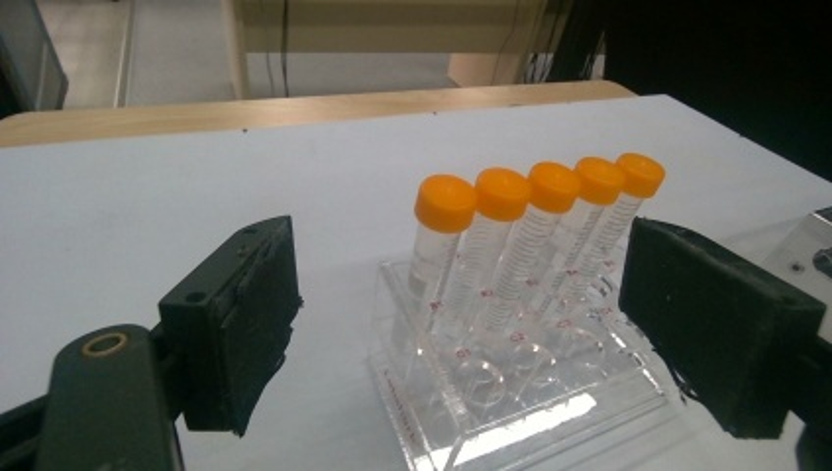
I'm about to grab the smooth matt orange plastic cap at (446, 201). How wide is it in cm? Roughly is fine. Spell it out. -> Two centimetres.
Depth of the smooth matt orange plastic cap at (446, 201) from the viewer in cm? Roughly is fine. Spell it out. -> Fifteen centimetres.
